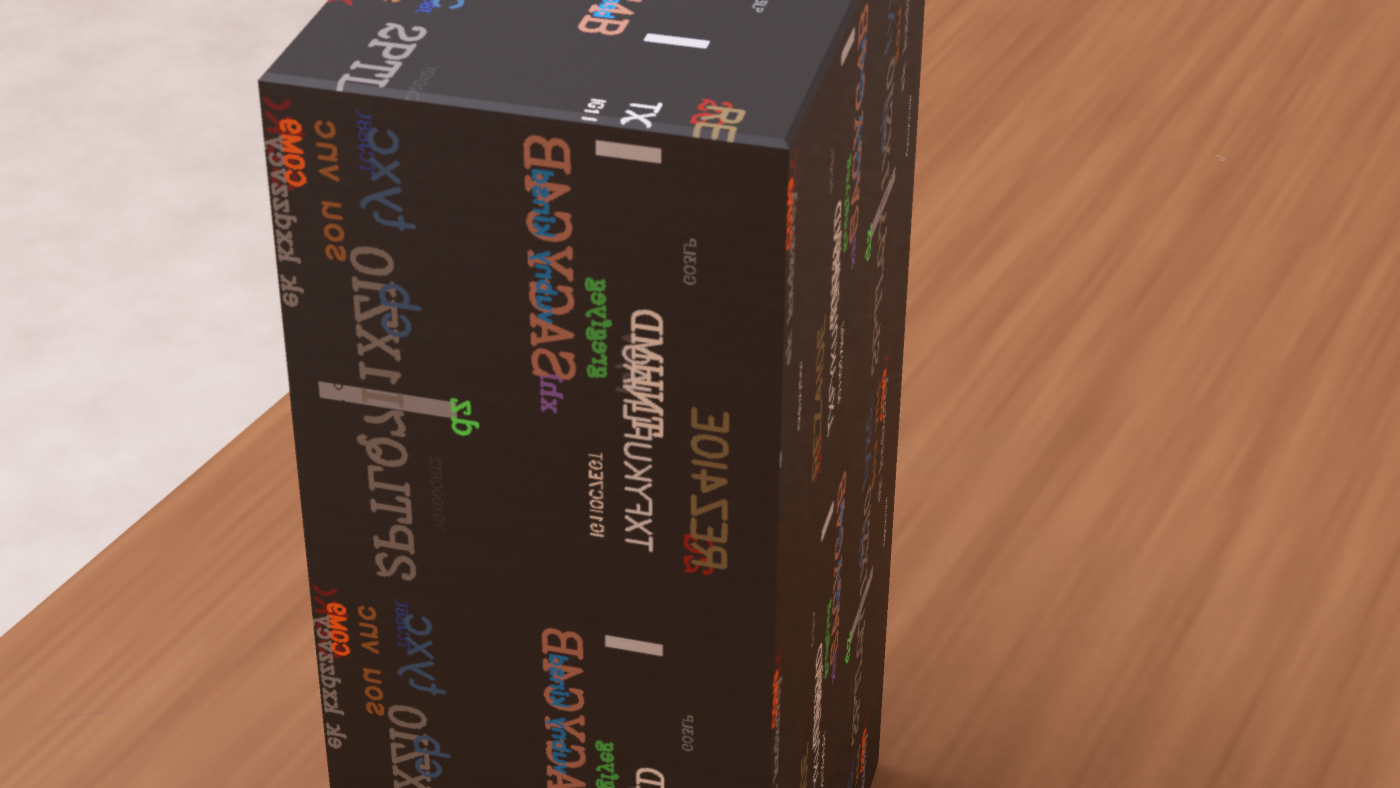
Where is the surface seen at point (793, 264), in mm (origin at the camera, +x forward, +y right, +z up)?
(305, 11, 16)

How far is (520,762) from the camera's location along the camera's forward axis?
35.6cm

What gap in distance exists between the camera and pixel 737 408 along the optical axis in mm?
313

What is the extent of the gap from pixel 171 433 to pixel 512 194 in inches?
58.94

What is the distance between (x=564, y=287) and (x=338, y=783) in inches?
3.83

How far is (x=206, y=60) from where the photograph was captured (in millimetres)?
2229

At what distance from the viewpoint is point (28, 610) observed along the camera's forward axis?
62.98 inches

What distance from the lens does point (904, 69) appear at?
370mm

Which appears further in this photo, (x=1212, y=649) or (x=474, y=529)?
(x=1212, y=649)

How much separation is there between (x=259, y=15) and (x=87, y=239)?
0.40 m

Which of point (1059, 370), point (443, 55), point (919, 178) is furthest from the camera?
point (919, 178)

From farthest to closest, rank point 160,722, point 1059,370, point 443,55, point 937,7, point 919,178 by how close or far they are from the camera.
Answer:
point 937,7 → point 919,178 → point 1059,370 → point 160,722 → point 443,55

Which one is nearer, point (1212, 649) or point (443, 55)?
point (443, 55)

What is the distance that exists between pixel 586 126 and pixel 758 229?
23mm

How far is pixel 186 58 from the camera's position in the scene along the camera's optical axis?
2232 millimetres

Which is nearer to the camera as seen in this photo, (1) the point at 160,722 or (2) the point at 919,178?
(1) the point at 160,722

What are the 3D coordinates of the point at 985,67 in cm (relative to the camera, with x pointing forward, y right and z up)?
(69.8, 7.8, 9.0)

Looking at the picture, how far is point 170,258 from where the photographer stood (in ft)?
6.41

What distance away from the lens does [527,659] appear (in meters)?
0.34

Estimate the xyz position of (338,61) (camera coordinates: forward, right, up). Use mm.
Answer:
(307, -44, 40)

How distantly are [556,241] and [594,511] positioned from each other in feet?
0.13

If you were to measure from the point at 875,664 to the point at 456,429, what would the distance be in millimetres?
137

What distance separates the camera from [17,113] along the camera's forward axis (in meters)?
2.15
